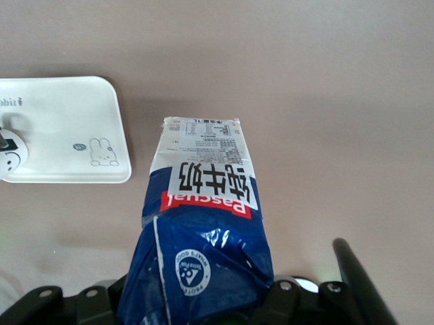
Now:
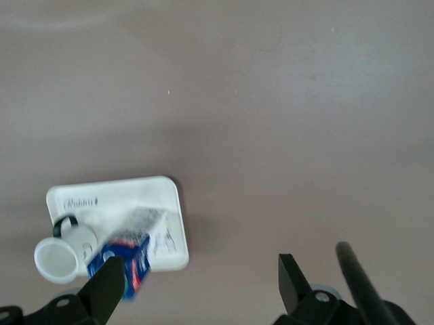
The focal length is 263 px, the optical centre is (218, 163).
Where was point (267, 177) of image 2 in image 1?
[221, 87]
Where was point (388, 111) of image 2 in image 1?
[374, 13]
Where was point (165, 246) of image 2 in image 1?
[107, 159]
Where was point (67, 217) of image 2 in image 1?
out of view
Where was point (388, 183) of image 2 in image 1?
[356, 105]
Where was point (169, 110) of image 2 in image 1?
out of view
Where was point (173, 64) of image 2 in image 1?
out of view
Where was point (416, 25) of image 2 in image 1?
out of view
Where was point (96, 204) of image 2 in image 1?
[21, 107]
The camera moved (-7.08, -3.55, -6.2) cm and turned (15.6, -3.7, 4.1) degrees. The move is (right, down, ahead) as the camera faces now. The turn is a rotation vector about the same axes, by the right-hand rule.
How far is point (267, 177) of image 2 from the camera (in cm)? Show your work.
Match in image 1: (221, 87)
Lens distortion: small
Corrected for the turn = (221, 87) rotated by (-15.6, 3.7, -4.1) degrees = (235, 160)
Shift in x = 235 - 267 = -32 px
Pixels from centre = 235 - 218 = 17 px
Depth = (focal length * move right - pixels from centre * move ahead) / shift = (263 * (-7.08) - 17 * (-6.2)) / (-32) = (-1862.04 - (-105.4)) / (-32) = -1756.64 / (-32) = 54.9 cm
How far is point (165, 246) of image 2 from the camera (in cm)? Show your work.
Match in image 1: (107, 159)
Lens distortion: small
Corrected for the turn = (107, 159) rotated by (-15.6, 3.7, -4.1) degrees = (125, 239)
Shift in x = 125 - 165 = -40 px
Pixels from centre = 125 - 218 = -93 px
Depth = (focal length * move right - pixels from centre * move ahead) / shift = (263 * (-7.08) - (-93) * (-6.2)) / (-40) = (-1862.04 - 576.6) / (-40) = -2438.64 / (-40) = 61.0 cm
